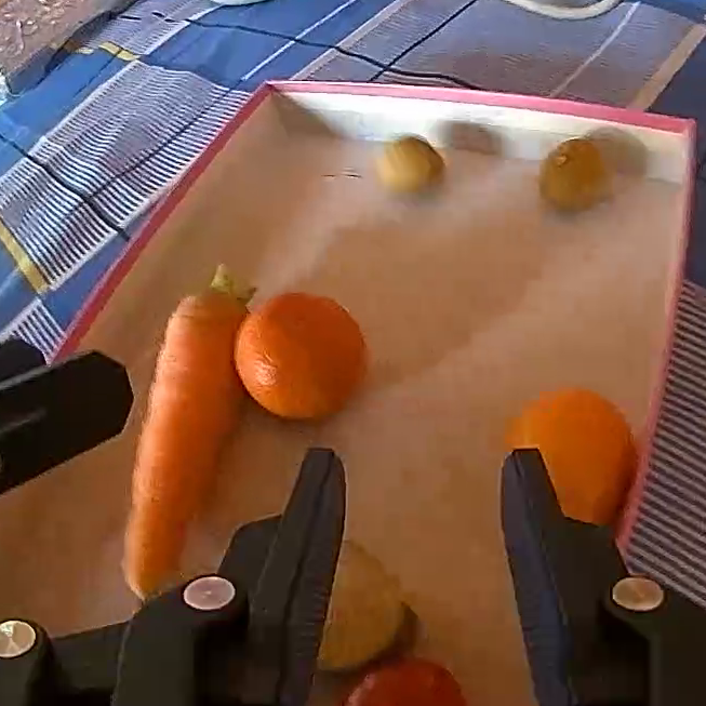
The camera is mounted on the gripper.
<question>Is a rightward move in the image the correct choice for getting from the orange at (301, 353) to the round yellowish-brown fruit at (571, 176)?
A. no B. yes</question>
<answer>B</answer>
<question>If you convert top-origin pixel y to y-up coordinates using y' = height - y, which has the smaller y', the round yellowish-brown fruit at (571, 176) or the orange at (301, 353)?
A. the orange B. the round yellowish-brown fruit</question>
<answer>A</answer>
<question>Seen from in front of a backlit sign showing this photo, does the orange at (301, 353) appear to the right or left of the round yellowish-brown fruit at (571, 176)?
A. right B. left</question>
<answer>B</answer>
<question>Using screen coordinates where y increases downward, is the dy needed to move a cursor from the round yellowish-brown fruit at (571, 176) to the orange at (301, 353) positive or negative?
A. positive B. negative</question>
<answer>A</answer>
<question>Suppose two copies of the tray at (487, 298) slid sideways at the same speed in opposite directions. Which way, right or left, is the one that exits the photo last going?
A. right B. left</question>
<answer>B</answer>
